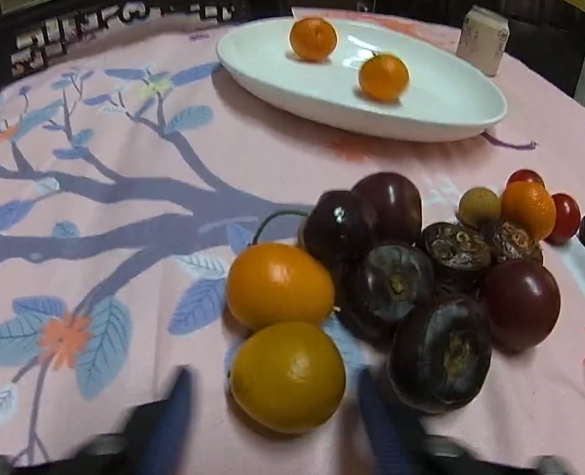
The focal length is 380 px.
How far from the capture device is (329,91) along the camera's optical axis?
30.2 centimetres

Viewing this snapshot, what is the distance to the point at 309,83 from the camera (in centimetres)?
31.2

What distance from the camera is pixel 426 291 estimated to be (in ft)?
0.482

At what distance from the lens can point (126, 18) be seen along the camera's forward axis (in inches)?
14.26

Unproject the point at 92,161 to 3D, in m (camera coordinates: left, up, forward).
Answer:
(0.127, 0.052, 0.218)

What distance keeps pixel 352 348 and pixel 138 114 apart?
0.226m

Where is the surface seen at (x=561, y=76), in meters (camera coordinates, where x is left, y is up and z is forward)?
(-1.229, 0.771, 1.305)

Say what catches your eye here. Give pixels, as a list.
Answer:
- white plate (459, 113)

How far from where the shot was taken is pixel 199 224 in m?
0.184

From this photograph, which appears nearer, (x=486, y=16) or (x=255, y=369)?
(x=255, y=369)

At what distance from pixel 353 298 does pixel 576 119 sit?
0.479 meters

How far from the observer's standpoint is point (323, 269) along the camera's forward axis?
0.454 ft

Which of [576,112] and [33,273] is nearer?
[33,273]

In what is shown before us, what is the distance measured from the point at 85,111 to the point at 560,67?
6.144 feet

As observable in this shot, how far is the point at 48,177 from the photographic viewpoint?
20.6 centimetres

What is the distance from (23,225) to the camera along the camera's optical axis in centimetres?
17.5

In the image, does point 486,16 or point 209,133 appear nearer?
point 209,133

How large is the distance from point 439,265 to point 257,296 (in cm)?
8.5
